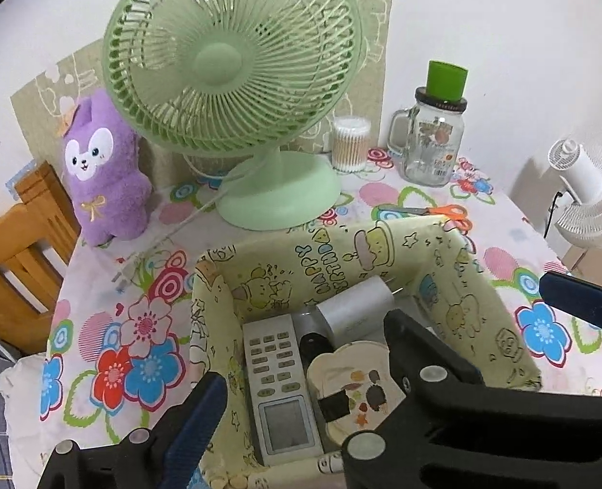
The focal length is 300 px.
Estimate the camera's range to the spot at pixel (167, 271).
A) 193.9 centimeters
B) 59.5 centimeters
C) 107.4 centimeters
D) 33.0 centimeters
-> D
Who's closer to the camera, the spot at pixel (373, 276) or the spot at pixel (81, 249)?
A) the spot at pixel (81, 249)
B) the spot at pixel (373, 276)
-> B
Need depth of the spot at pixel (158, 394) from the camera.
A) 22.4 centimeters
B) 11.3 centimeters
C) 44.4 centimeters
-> A
